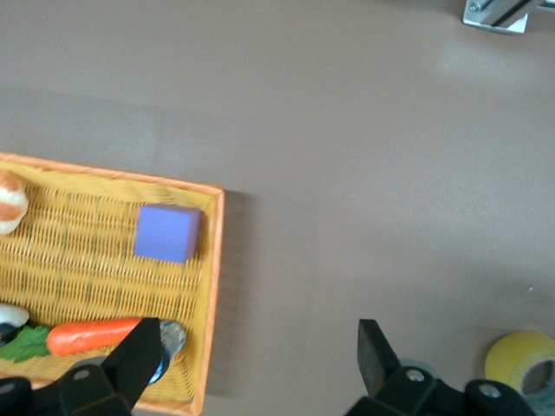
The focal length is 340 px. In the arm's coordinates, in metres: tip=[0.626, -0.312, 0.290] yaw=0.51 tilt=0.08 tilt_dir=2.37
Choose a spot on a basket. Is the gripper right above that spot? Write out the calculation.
Basket: pixel (70, 266)
Going straight down, the gripper lands at: (278, 255)
Error right in the picture ≈ -0.288 m
Error up in the picture ≈ -0.012 m
Picture right, in the arm's axes = (cos(yaw), sin(yaw)) = (cos(0.51), sin(0.51)) = (0.873, 0.488)
Picture up, in the arm's axes = (-sin(yaw), cos(yaw)) = (-0.488, 0.873)
Move = error right × picture right + error up × picture up = -0.288 × (0.873, 0.488) + (-0.012) × (-0.488, 0.873) = (-0.246, -0.151) m
Target = tip + move = (0.626, -0.312) + (-0.246, -0.151) = (0.380, -0.463) m
Distance to move = √((-0.246)² + (-0.151)²) = 0.289 m
Lined up (within 0.02 m)? 0.289 ≥ 0.02, so no
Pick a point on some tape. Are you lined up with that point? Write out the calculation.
Tape: pixel (519, 351)
Going straight down, the gripper lands at: (278, 255)
Error right in the picture ≈ 0.301 m
Error up in the picture ≈ -0.121 m
Picture right, in the arm's axes = (cos(yaw), sin(yaw)) = (cos(0.51), sin(0.51)) = (0.873, 0.488)
Picture up, in the arm's axes = (-sin(yaw), cos(yaw)) = (-0.488, 0.873)
Move = error right × picture right + error up × picture up = 0.301 × (0.873, 0.488) + (-0.121) × (-0.488, 0.873) = (0.322, 0.041) m
Target = tip + move = (0.626, -0.312) + (0.322, 0.041) = (0.948, -0.271) m
Distance to move = √(0.322² + 0.041²) = 0.325 m
Lined up (within 0.02 m)? 0.325 ≥ 0.02, so no
